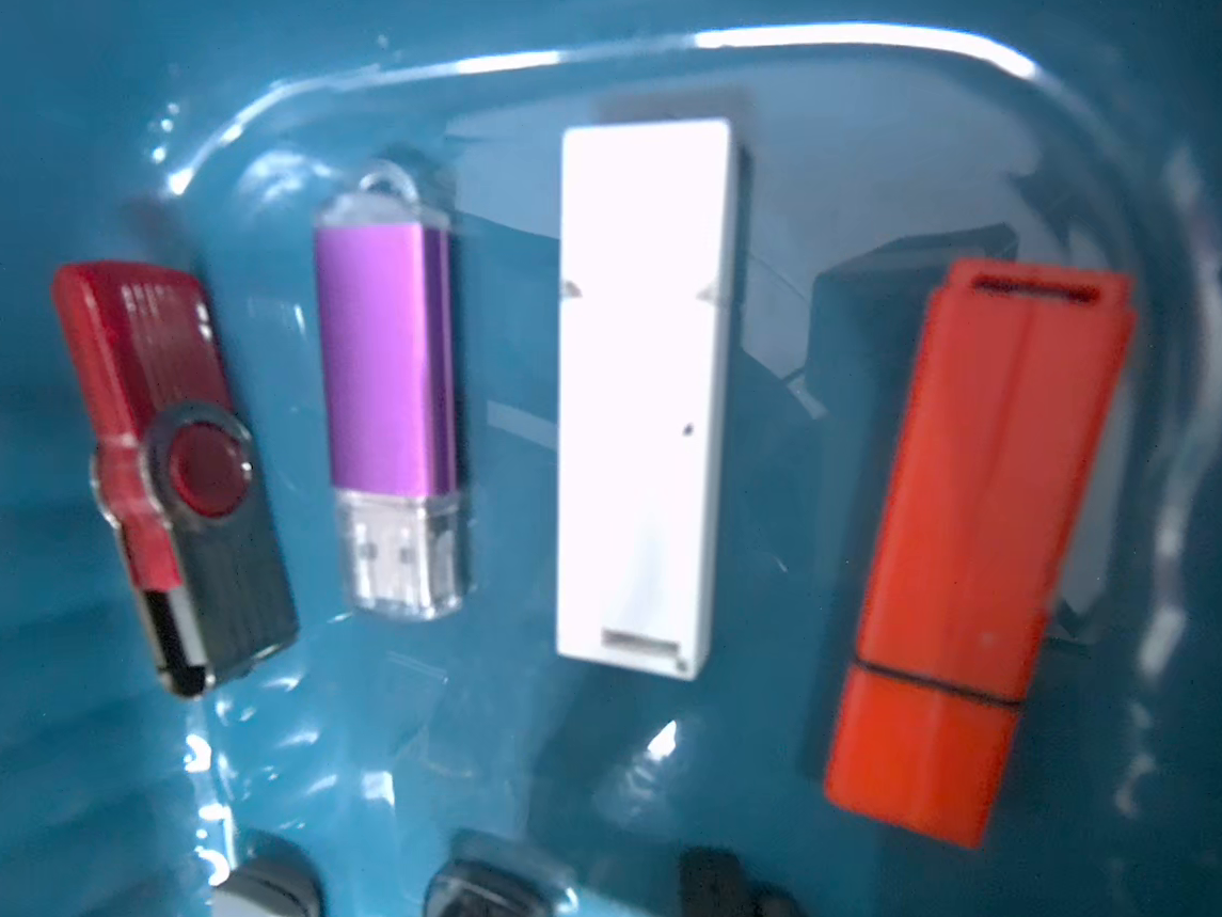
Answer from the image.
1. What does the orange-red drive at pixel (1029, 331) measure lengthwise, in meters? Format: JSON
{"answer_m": 0.058}
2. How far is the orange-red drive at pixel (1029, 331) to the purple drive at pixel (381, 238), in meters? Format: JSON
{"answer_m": 0.075}
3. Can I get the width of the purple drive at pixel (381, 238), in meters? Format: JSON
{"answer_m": 0.018}
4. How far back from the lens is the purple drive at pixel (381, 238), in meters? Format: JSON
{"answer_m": 0.091}
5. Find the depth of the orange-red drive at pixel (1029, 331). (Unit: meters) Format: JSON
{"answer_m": 0.070}
